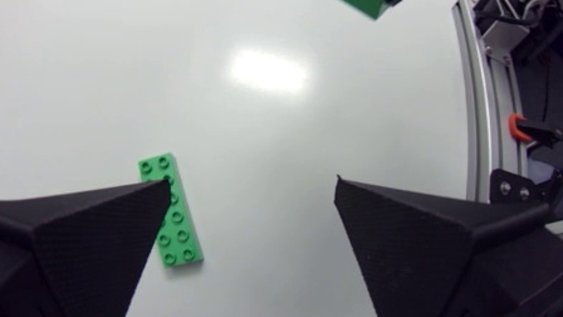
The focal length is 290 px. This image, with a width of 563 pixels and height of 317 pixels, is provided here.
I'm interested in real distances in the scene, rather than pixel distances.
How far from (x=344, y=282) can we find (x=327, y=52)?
23.6cm

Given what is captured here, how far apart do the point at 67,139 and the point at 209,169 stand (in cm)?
16.1

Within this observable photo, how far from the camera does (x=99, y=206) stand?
0.203 ft

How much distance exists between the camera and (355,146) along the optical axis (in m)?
0.272

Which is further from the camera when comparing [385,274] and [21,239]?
[385,274]

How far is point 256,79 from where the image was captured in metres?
0.279

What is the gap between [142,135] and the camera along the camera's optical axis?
0.824 feet

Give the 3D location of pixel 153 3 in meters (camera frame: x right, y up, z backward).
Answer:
(-0.159, 0.191, -0.293)

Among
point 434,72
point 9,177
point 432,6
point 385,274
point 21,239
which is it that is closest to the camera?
point 21,239

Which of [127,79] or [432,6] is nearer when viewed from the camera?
[127,79]

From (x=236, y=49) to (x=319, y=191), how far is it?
0.557 ft

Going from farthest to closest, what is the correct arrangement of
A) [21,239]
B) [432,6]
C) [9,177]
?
[432,6] → [9,177] → [21,239]

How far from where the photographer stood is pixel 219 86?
273 millimetres

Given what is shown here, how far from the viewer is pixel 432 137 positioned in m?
0.285

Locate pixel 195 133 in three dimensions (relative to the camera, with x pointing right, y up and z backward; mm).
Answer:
(-80, 22, -258)

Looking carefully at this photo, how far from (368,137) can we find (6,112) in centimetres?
43.5

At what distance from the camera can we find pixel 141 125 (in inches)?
9.98

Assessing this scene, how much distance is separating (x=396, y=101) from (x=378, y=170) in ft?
0.269

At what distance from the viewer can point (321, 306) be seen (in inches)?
9.09

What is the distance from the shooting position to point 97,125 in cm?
24.7

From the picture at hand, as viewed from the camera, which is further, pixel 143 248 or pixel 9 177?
pixel 9 177

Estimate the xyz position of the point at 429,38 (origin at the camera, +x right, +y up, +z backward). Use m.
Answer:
(0.205, 0.151, -0.325)

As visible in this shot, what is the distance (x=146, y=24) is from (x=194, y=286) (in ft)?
0.949
